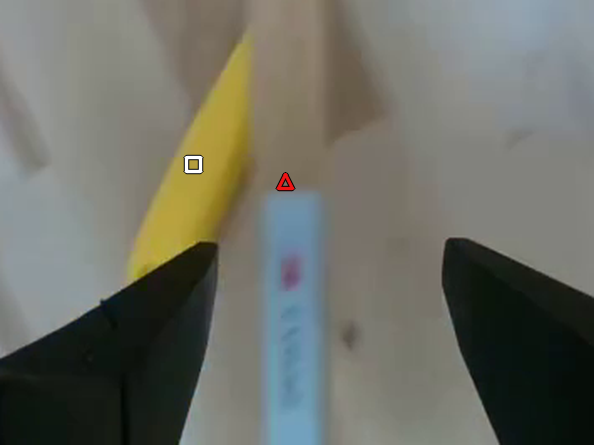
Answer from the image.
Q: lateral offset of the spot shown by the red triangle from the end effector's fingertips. Left: 1.0 cm.
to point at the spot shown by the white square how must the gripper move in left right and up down Left: 3.2 cm / up: 0.9 cm.
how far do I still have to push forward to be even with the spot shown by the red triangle 2.4 cm.
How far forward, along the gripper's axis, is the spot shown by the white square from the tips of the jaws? 3.1 cm.
